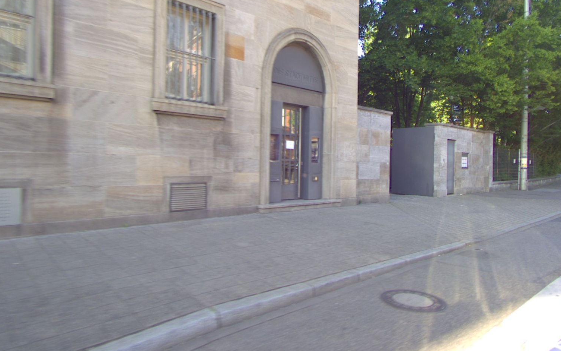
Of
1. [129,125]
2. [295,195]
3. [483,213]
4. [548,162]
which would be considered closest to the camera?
[129,125]

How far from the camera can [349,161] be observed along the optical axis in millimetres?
11280

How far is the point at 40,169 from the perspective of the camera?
582cm

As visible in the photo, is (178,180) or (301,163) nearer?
(178,180)

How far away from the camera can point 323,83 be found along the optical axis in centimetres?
1066

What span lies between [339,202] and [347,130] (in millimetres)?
2109

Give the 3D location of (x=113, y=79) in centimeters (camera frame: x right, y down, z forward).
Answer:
(-303, -168, 653)

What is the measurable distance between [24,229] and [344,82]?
28.4 feet

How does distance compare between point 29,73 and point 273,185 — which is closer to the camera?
point 29,73

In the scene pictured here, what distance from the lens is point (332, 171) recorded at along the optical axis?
1073 centimetres

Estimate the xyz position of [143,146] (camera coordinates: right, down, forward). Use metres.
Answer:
(-2.62, -0.53, 6.95)

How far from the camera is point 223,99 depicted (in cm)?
808

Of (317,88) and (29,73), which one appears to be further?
(317,88)

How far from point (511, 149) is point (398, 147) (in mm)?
10791

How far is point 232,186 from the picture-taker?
8.38 meters

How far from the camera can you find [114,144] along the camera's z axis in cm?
659

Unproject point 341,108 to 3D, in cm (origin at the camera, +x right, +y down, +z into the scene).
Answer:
(180, -189, 1093)

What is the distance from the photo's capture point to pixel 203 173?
789 cm

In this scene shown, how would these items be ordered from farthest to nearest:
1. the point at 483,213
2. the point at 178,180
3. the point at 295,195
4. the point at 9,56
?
the point at 483,213 > the point at 295,195 > the point at 178,180 > the point at 9,56

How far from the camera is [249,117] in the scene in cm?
861

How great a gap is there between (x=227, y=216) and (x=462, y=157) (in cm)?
1386

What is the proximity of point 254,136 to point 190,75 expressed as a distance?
2.00 m

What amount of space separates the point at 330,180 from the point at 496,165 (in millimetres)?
17039
